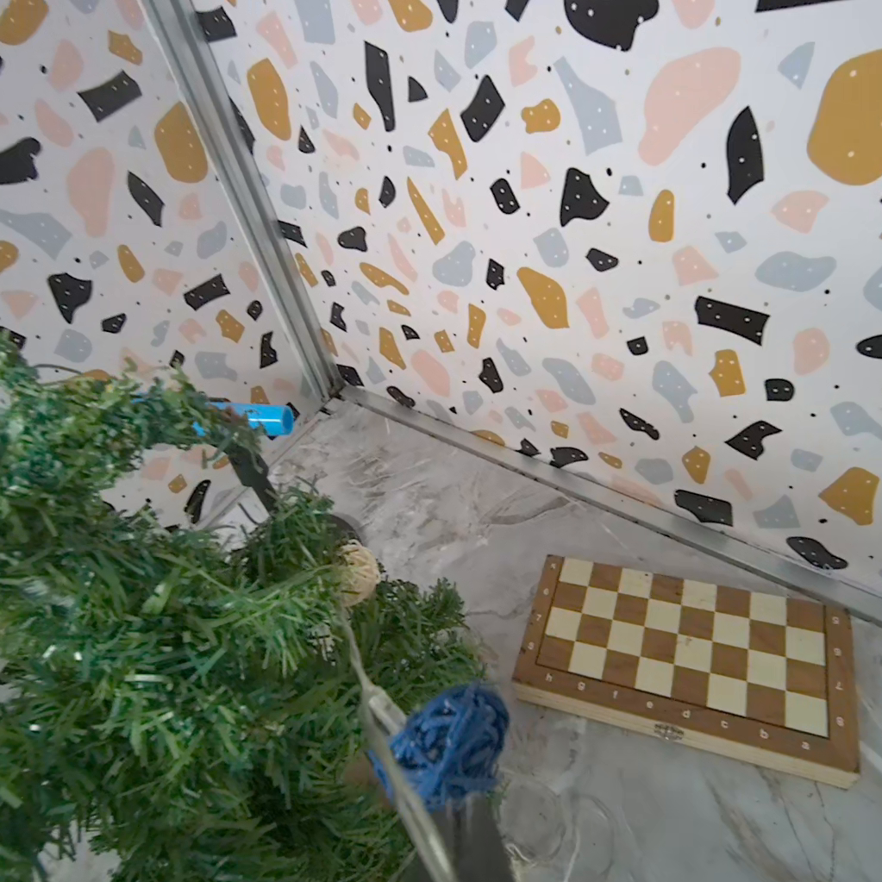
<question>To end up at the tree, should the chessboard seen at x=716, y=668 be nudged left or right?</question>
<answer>left</answer>
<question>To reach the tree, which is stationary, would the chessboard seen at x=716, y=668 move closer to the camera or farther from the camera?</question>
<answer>closer</answer>
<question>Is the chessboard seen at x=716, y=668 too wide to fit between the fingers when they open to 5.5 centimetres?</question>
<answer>Yes</answer>
